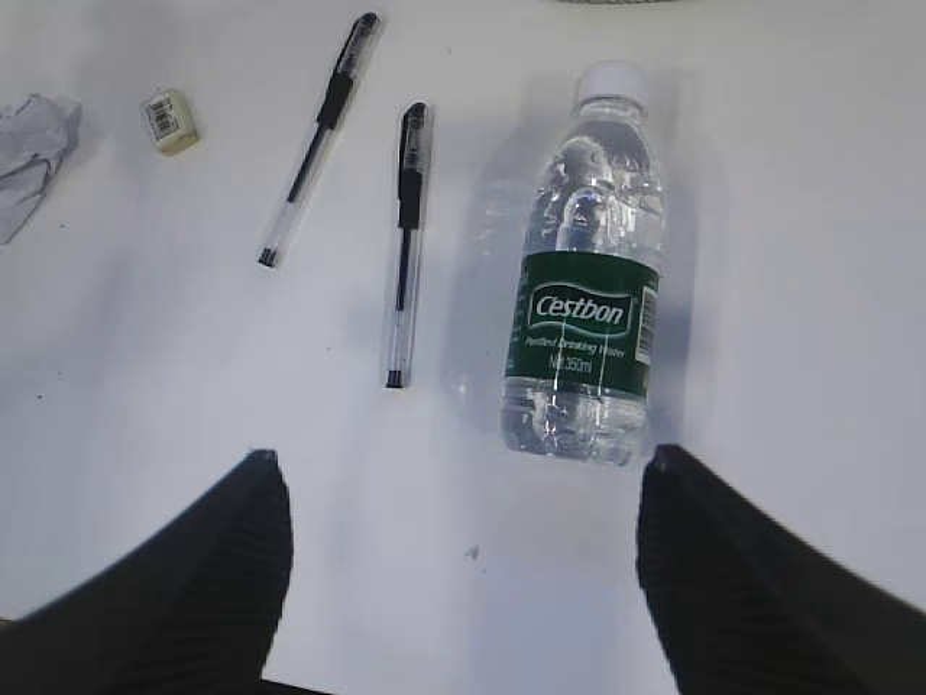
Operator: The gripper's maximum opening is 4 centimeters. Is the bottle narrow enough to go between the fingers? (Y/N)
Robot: N
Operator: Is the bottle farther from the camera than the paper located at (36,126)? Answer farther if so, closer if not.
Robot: Closer
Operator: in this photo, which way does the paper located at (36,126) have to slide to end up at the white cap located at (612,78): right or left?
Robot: Right
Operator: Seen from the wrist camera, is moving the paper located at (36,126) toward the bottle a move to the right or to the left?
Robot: Right
